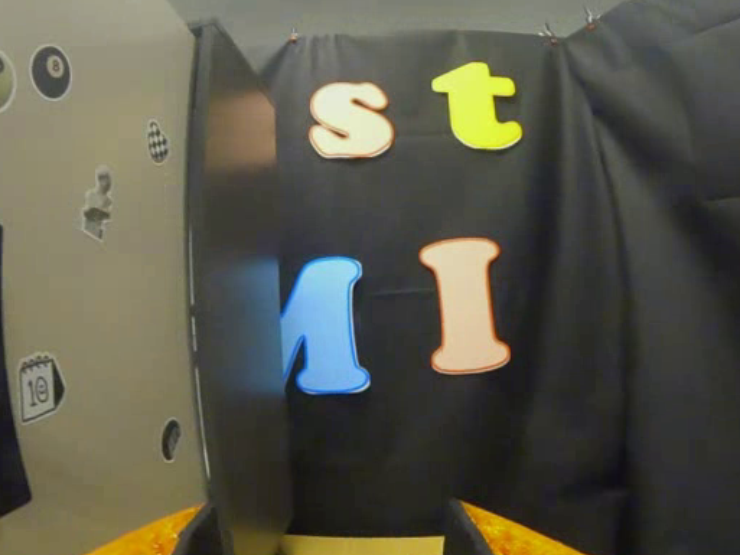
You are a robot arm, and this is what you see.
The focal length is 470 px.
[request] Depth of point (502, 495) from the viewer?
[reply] Approximately 840 mm.
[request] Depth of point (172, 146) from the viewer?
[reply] Approximately 410 mm.
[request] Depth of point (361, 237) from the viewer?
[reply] Approximately 911 mm.
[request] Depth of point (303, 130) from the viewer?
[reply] Approximately 961 mm.
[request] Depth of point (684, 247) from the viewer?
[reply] Approximately 692 mm.
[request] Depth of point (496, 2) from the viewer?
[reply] Approximately 1084 mm.
